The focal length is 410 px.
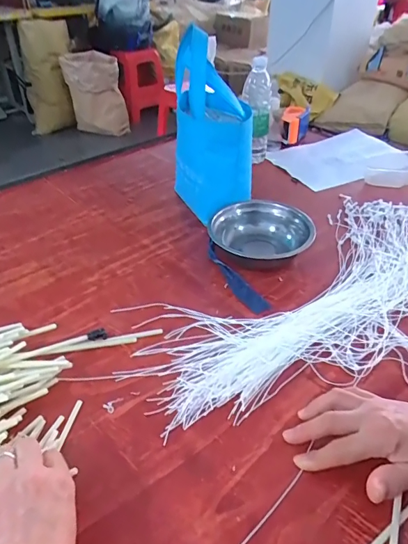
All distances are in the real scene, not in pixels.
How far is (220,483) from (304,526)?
81 mm

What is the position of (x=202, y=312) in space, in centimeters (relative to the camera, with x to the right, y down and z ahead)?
(-0.1, 5.6, 55.7)

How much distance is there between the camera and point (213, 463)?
0.397 m

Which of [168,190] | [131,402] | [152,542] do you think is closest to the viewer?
[152,542]

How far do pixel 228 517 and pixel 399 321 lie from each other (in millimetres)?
328

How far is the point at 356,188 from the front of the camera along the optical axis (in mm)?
855

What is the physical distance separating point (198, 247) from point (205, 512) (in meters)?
0.404

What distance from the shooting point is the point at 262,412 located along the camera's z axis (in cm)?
44.1

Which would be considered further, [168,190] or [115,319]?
[168,190]

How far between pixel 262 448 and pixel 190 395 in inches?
3.60

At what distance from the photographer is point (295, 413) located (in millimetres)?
436

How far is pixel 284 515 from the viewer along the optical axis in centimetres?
36.1

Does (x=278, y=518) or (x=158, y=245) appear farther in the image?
(x=158, y=245)

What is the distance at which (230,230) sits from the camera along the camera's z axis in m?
0.671

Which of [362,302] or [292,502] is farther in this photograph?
[362,302]

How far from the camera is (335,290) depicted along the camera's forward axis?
567 mm

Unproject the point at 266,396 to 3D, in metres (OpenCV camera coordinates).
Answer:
(0.069, 0.138, 0.454)

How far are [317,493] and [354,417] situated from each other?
0.077 metres

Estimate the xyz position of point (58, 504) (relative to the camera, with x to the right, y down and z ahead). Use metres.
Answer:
(-0.108, 0.172, 0.301)

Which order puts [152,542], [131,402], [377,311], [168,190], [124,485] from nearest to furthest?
[152,542], [124,485], [131,402], [377,311], [168,190]

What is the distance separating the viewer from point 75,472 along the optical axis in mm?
386

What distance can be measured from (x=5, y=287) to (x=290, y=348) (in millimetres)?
411

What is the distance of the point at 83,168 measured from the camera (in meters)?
0.926
